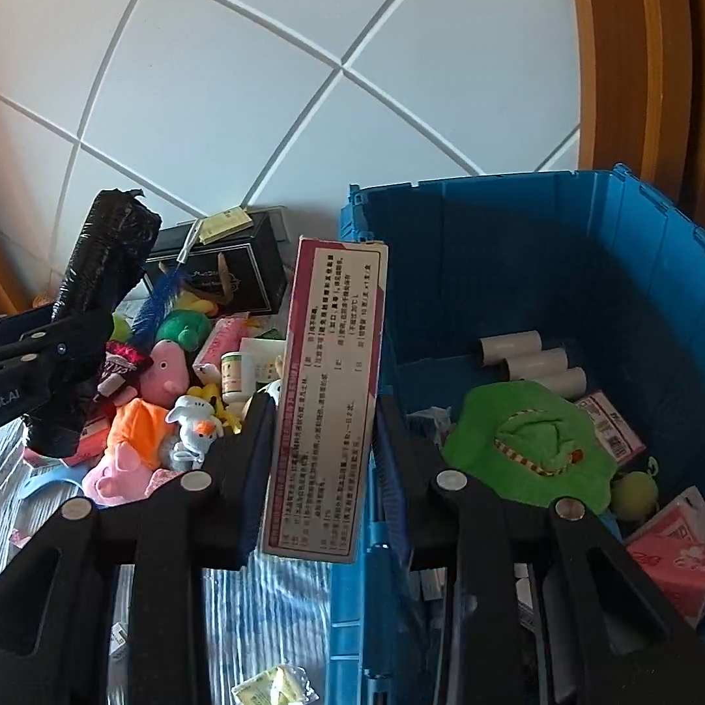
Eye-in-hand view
Planning a pinch grasp: is the flat box narrower than the 4 cm finger gap?
[A] Yes [B] No
A
Checking: how far is the flat box from my camera right now?
[A] 31.7 cm [B] 11.1 cm [C] 18.7 cm [D] 53.5 cm
B
